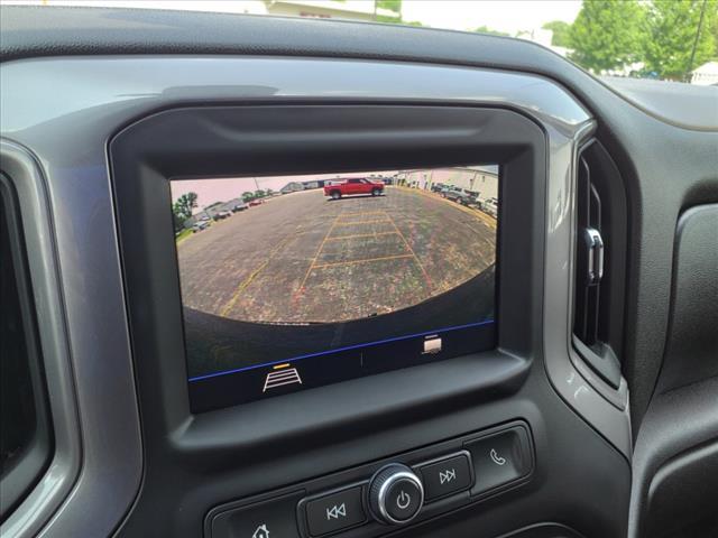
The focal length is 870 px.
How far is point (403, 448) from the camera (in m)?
0.424
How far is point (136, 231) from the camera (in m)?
0.353
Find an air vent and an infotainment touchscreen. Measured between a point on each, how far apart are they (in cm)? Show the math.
Air vent: pixel (598, 262), depth ≈ 47.4 cm
Infotainment touchscreen: pixel (332, 277), depth ≈ 40.3 cm
Offset across the image ≈ 14.3 cm
Depth offset = 47.4 - 40.3 = 7.1 cm
Distance = sqrt(offset across the image^2 + depth offset^2) = sqrt(14.3^2 + 7.1^2) = 16.0 cm
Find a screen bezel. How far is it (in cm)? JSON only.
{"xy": [297, 155], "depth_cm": 37.7}
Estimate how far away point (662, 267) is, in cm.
49.7
